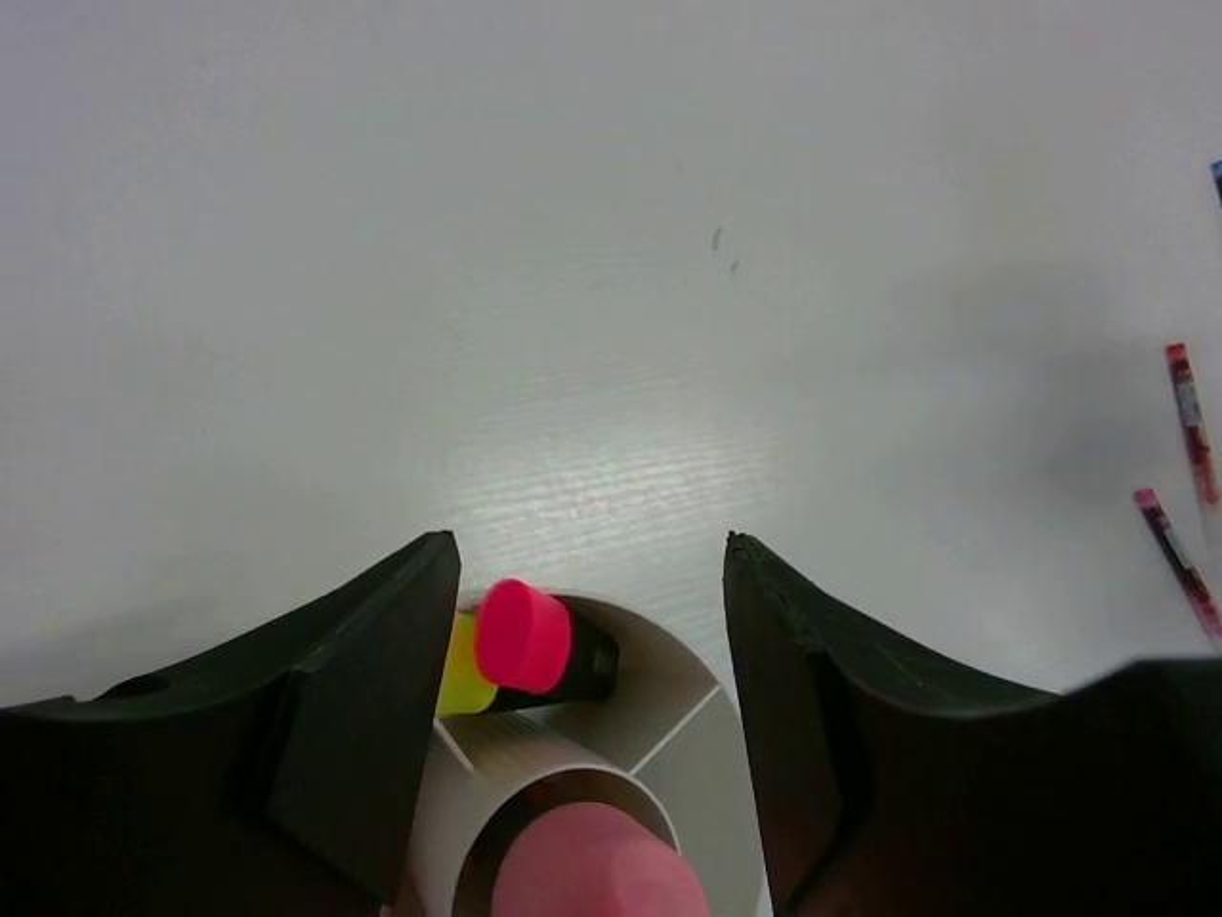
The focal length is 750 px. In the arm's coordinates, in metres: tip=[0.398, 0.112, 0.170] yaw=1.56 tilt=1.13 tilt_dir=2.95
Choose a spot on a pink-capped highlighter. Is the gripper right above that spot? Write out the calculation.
Pink-capped highlighter: pixel (524, 637)
Spot straight below the gripper: (529, 568)
Gap right in the picture ≈ -0.001 m
Gap up in the picture ≈ -0.017 m
Picture right, in the arm's axes = (cos(yaw), sin(yaw)) = (cos(1.56), sin(1.56)) = (0.011, 1.000)
Picture up, in the arm's axes = (-sin(yaw), cos(yaw)) = (-1.000, 0.011)
Move = gap right × picture right + gap up × picture up = -0.001 × (0.011, 1.000) + (-0.017) × (-1.000, 0.011) = (0.017, -0.001) m
New position = tip + move = (0.398, 0.112) + (0.017, -0.001) = (0.415, 0.111) m
Distance to move = √(0.017² + (-0.001)²) = 0.017 m
Lined up (within 0.02 m)? 0.017 < 0.02, so yes
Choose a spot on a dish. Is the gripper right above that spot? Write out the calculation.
Dish: pixel (688, 726)
Spot straight below the gripper: (529, 568)
Gap right in the picture ≈ 0.058 m
Gap up in the picture ≈ -0.044 m
Picture right, in the arm's axes = (cos(yaw), sin(yaw)) = (cos(1.56), sin(1.56)) = (0.011, 1.000)
Picture up, in the arm's axes = (-sin(yaw), cos(yaw)) = (-1.000, 0.011)
Move = gap right × picture right + gap up × picture up = 0.058 × (0.011, 1.000) + (-0.044) × (-1.000, 0.011) = (0.045, 0.058) m
New position = tip + move = (0.398, 0.112) + (0.045, 0.058) = (0.443, 0.170) m
Distance to move = √(0.045² + 0.058²) = 0.073 m
Lined up (within 0.02 m)? 0.073 ≥ 0.02, so no
